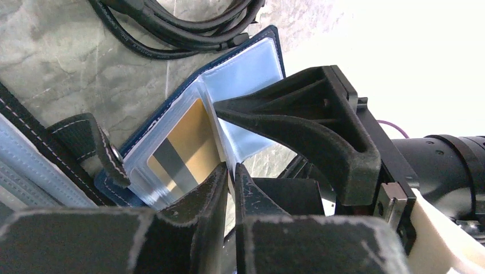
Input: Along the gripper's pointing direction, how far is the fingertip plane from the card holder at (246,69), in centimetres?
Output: Estimated 7.3 cm.
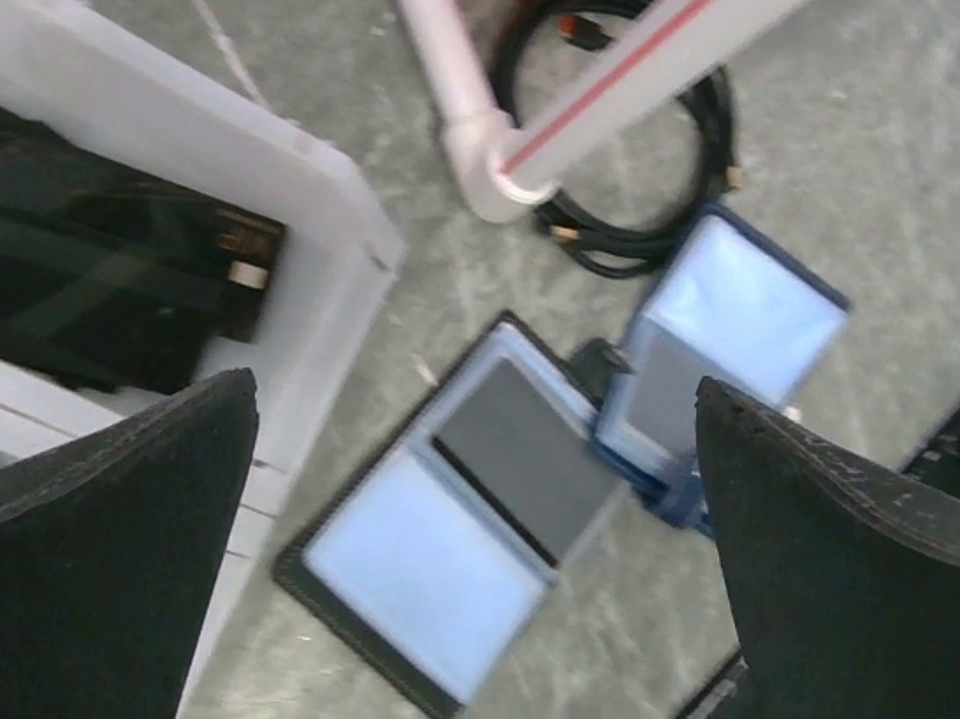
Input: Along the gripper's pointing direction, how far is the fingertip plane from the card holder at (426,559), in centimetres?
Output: Estimated 3.8 cm.
